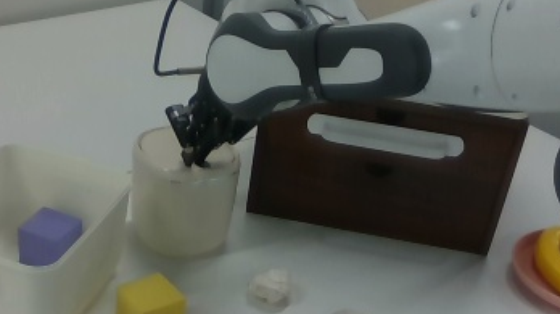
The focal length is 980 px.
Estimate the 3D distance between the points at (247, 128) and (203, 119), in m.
0.07
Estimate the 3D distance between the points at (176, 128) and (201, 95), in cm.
5.2
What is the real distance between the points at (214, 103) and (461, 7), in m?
0.39
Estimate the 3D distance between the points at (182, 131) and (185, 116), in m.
0.02
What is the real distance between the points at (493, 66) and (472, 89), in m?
0.03
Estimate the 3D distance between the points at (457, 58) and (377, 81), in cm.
6.9
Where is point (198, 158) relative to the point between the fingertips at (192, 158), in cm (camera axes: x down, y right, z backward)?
0.0, 0.8, 0.1
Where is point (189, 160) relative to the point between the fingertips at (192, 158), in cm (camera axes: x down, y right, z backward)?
0.3, -0.4, 1.7
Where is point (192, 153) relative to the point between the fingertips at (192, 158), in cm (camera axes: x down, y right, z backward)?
-0.4, 0.0, 2.7
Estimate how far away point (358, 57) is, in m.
0.82
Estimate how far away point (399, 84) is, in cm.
80.3
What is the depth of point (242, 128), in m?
1.21
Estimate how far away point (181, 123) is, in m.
1.15
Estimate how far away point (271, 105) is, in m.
0.93
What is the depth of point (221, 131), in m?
1.19
